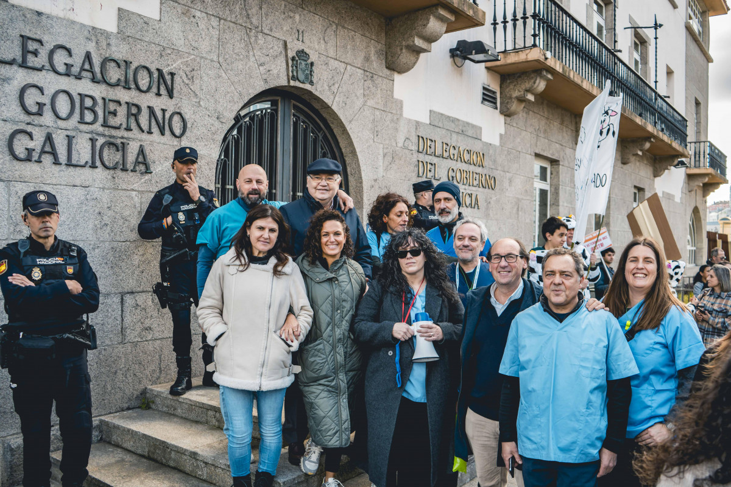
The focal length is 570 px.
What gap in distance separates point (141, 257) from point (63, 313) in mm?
1369

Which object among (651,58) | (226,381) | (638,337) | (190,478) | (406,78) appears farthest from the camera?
(651,58)

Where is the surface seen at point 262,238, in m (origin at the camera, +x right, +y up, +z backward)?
(-0.61, 0.03, -3.37)

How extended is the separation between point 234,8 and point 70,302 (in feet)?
11.1

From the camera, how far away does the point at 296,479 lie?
11.4 feet

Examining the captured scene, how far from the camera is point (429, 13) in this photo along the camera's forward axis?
22.6ft

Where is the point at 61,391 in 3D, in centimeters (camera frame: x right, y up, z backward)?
(-187, -91, -348)

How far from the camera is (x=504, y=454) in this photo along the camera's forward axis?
9.27ft

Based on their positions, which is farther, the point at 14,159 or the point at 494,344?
the point at 14,159

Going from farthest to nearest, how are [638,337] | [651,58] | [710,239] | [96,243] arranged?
[710,239] → [651,58] → [96,243] → [638,337]

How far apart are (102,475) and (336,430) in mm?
1820

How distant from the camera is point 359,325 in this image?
328cm

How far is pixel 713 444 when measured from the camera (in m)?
1.37

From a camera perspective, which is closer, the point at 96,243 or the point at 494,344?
the point at 494,344

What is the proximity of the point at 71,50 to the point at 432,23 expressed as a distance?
425 cm

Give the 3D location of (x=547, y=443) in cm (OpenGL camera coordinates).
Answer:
(83, -91, -258)

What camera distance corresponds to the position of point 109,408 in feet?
15.0

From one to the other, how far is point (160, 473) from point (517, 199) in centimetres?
760

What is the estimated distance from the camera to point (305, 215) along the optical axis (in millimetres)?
3873

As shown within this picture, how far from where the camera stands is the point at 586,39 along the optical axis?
11188 mm

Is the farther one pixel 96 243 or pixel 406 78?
pixel 406 78

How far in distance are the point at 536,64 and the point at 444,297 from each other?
6737 millimetres

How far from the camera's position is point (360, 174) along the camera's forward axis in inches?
271
